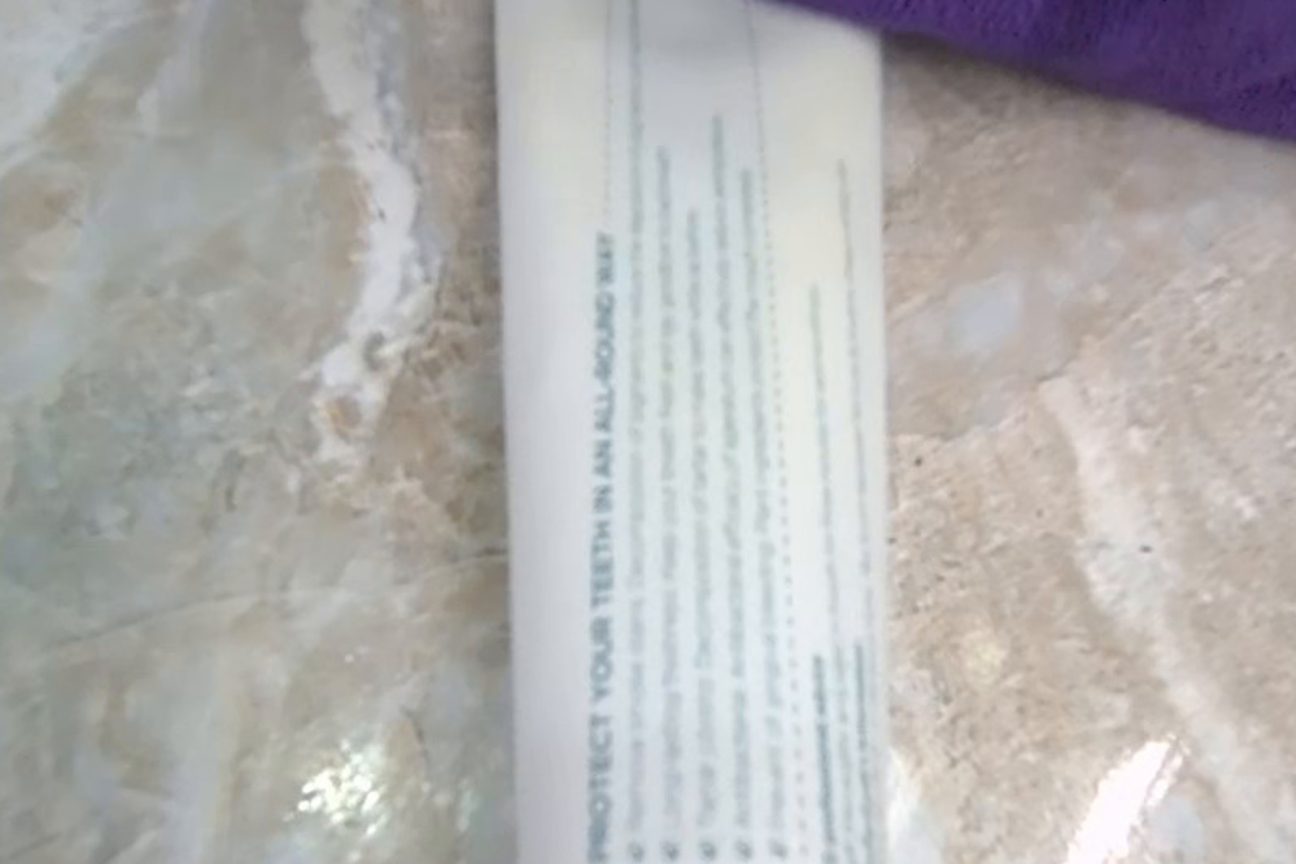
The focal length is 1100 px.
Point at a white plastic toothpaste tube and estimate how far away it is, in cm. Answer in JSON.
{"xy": [689, 105], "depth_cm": 11.7}
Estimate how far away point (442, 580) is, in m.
0.11
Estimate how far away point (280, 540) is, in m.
0.11
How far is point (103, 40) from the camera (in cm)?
11.8
